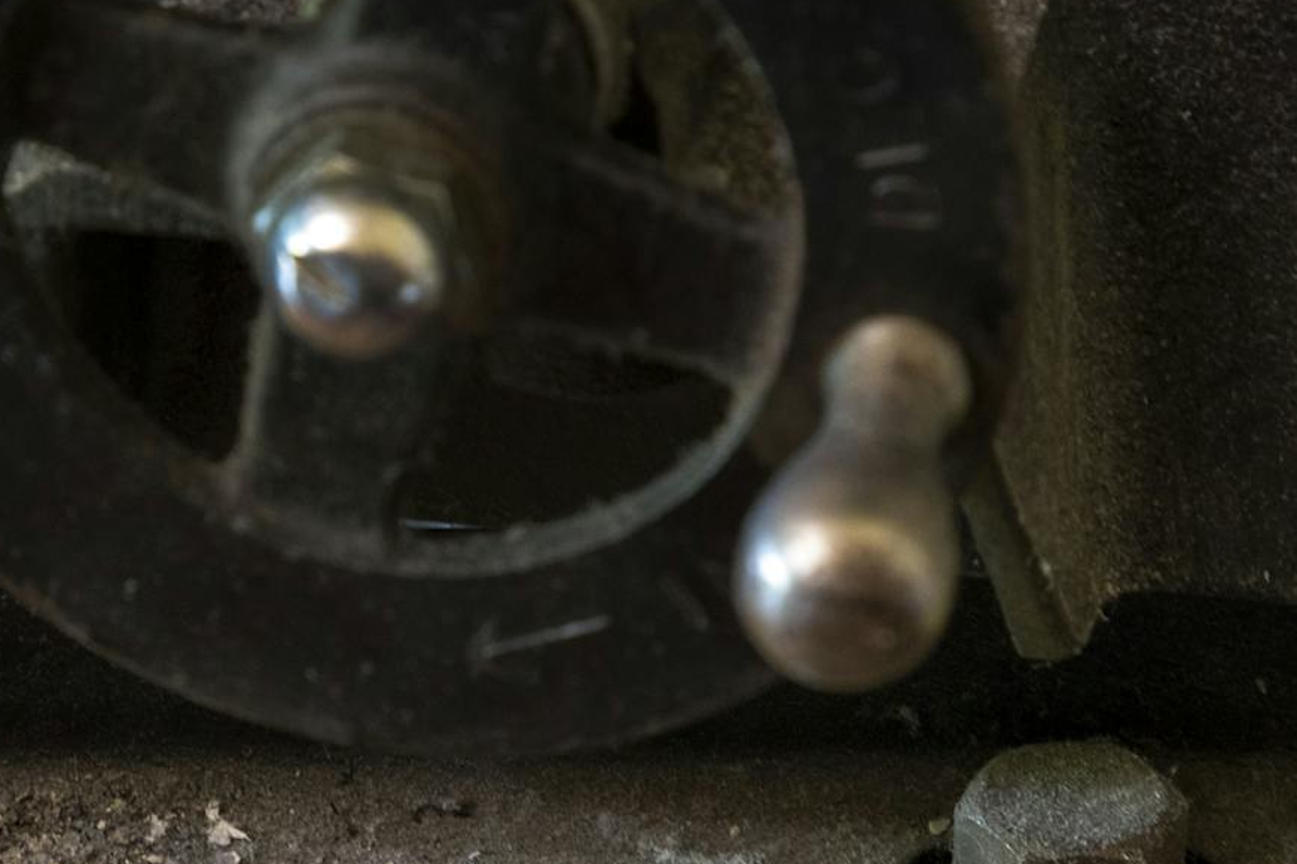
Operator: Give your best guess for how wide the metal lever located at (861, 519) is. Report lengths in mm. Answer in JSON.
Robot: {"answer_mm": 15}
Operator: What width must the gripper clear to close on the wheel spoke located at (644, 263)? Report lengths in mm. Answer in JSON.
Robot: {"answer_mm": 15}
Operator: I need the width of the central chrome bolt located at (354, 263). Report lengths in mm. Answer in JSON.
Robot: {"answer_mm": 16}
